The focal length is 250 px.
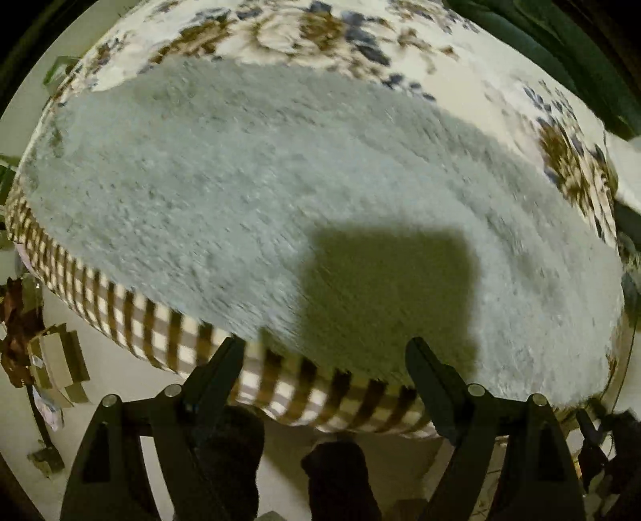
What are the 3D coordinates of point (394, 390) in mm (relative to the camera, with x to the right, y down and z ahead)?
(57, 93, 168)

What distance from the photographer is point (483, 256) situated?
167 mm

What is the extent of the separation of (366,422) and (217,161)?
0.826 ft

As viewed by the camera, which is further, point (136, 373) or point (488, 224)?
point (136, 373)

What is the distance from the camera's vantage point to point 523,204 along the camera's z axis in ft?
0.519

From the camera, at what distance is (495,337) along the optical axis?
0.165 meters

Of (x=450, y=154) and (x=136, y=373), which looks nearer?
(x=450, y=154)

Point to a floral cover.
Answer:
(329, 31)

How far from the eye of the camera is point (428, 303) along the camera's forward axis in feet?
0.544

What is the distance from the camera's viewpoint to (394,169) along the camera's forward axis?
16.9cm

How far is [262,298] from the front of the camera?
0.536ft

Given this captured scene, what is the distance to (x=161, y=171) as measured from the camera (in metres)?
0.172

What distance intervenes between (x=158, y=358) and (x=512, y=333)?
32.1 centimetres

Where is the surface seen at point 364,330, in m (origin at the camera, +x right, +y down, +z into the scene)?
(0.030, 0.041, 0.165)

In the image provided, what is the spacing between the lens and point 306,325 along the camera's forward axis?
167 mm

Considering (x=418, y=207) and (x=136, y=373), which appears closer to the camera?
(x=418, y=207)

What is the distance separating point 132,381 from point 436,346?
0.981 metres

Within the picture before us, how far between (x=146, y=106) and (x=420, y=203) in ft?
1.063
